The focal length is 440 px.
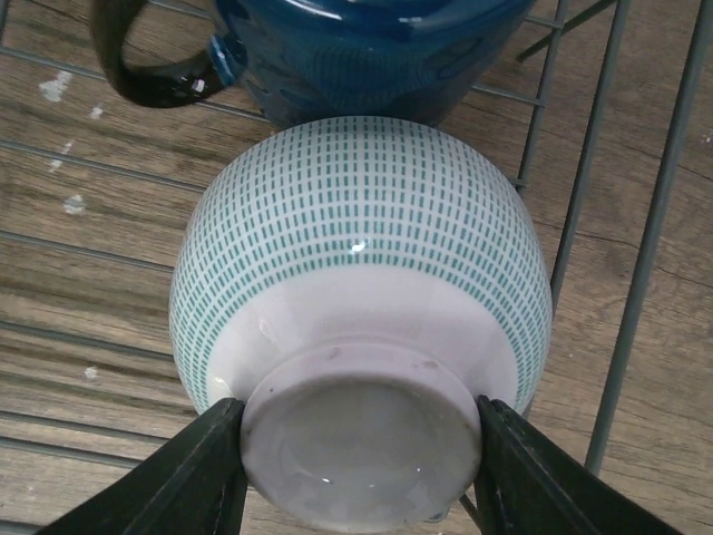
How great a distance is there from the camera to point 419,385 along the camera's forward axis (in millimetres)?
76

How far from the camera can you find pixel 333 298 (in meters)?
0.082

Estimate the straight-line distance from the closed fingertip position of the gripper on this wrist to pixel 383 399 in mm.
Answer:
20

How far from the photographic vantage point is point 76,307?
168 mm

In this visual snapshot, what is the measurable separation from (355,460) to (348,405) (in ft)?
0.049

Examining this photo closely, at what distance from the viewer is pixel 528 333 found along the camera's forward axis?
9.8 centimetres

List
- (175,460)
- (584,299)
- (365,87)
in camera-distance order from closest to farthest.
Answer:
(175,460)
(365,87)
(584,299)

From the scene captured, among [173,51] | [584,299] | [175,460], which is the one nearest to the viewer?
[175,460]

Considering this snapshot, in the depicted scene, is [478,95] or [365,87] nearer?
[365,87]

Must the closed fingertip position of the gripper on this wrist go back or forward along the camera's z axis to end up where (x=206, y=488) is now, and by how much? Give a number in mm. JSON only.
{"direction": "back", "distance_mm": 20}

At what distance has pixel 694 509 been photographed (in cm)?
20.4

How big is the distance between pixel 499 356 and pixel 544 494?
34 millimetres

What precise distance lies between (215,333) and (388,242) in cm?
4.1

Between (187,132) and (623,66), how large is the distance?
0.623 feet

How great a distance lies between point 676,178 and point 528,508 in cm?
19.2

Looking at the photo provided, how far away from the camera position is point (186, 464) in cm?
6.8

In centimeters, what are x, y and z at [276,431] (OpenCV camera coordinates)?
(-1.4, 3.1, 8.1)

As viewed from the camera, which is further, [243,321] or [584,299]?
[584,299]

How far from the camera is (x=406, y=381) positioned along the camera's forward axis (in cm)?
7.6

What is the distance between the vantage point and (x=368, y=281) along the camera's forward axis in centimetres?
8.2

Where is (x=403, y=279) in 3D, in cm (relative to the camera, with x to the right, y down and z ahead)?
(0.9, 0.2, 8.3)

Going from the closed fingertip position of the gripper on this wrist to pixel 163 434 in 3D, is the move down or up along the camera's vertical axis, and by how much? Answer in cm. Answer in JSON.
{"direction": "down", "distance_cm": 3.3}

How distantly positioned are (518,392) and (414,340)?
0.036 metres

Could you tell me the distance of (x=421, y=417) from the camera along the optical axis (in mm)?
80

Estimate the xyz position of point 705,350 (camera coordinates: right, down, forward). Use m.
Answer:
(0.165, 0.039, 0.201)

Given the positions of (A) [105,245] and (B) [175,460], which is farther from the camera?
(A) [105,245]

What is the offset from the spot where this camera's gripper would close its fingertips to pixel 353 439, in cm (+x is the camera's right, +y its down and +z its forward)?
(-0.2, -0.1, -1.2)
